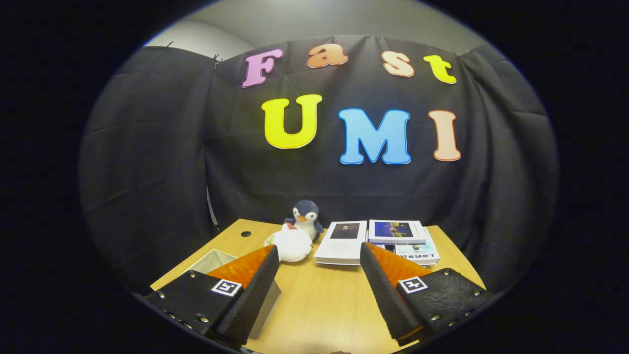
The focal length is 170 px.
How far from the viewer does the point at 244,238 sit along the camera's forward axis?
693 millimetres

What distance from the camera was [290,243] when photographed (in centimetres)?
53.2

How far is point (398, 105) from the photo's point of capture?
663 mm

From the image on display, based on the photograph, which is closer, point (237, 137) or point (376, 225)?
point (376, 225)

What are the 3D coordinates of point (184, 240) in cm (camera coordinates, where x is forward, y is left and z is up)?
(72.1, 82.1, -44.2)

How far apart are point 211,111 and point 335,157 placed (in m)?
0.88

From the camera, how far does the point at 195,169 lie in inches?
33.67

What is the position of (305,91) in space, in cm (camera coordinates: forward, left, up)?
(74.6, 4.8, 50.9)

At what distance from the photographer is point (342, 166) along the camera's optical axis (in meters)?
0.79

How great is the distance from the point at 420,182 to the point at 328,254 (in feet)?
1.97

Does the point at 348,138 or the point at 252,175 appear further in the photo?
the point at 252,175

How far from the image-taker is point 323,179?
82.7 centimetres

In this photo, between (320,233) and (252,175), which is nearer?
(320,233)

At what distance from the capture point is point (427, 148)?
2.192ft

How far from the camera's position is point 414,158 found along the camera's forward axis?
69.9 cm

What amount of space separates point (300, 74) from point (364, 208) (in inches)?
35.13

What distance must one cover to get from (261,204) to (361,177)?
0.59 m

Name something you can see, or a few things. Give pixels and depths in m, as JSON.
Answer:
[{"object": "white open-topped storage box", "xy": [213, 260], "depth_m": 0.367}, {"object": "plush penguin", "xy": [306, 219], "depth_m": 0.627}, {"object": "light wooden desk", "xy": [324, 302], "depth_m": 0.342}]
